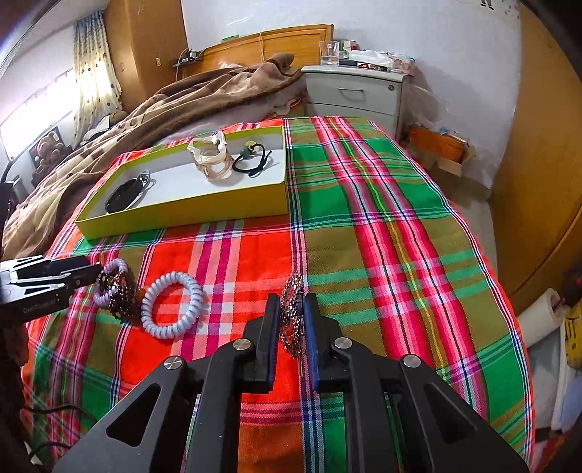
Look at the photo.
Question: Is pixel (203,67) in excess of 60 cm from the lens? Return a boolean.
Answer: true

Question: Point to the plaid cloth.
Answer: (382,226)

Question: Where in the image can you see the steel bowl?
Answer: I'd need a view that shows the steel bowl, and this one doesn't.

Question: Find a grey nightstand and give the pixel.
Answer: (357,95)

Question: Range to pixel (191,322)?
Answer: 13.4 cm or so.

